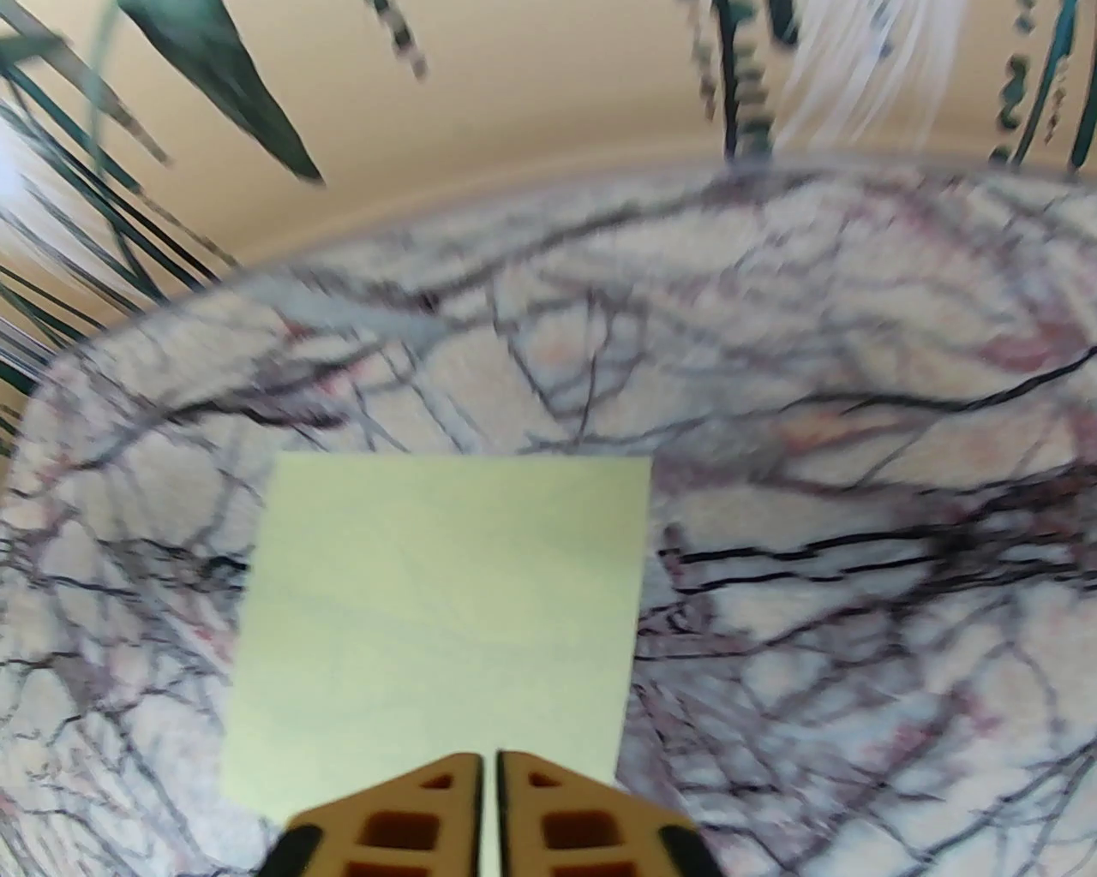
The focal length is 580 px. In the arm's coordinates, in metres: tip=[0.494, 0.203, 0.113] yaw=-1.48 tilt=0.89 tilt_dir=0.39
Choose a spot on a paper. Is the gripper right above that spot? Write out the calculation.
Paper: at (432, 607)
Spot straight below the gripper: (617, 684)
Gap right in the image ≈ -0.077 m
Gap up in the image ≈ 0.033 m
Image right, in the arm's axes = (cos(yaw), sin(yaw)) = (cos(-1.48), sin(-1.48)) = (0.091, -0.996)
Image up, in the arm's axes = (-sin(yaw), cos(yaw)) = (0.996, 0.091)
Move = gap right * image right + gap up * image up = -0.077 * (0.091, -0.996) + 0.033 * (0.996, 0.091) = (0.026, 0.080) m
New position = tip + move = (0.494, 0.203) + (0.026, 0.080) = (0.520, 0.283) m
Distance to move = sqrt(0.026^2 + 0.080^2) = 0.084 m
Lined up (within 0.02 m)? 0.084 >= 0.02, so no
